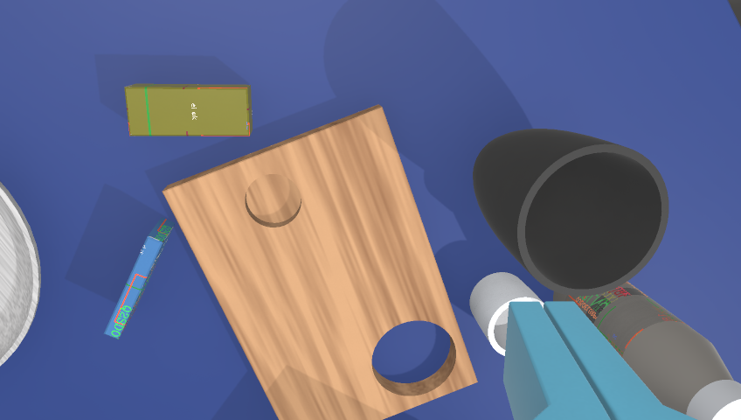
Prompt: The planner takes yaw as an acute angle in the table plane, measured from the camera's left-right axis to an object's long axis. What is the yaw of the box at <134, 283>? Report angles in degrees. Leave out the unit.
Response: 62

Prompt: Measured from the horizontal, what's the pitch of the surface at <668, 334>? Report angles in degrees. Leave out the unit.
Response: 88

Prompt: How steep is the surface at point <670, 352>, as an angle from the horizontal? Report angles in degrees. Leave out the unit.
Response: 70

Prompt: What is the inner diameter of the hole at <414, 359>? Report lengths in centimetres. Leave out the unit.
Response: 5.4

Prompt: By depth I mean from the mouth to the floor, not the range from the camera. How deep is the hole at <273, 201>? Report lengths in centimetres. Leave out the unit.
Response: 0.8

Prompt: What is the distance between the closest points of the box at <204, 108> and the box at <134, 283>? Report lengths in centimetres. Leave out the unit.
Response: 4.9

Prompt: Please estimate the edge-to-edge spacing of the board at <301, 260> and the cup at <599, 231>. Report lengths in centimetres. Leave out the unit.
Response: 3.3

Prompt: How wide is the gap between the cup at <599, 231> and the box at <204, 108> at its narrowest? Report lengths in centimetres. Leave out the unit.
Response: 12.1

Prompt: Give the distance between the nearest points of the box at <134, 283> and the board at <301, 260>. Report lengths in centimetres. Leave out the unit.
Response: 0.5

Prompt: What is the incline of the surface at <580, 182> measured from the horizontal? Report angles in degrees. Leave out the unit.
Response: 82

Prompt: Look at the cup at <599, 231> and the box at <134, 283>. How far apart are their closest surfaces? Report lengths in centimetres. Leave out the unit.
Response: 16.4

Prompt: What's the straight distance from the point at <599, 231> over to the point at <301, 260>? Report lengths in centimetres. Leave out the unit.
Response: 16.0

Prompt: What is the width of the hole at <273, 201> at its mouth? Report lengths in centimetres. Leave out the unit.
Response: 3.0

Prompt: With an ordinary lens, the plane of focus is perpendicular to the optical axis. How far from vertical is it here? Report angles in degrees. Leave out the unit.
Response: 71

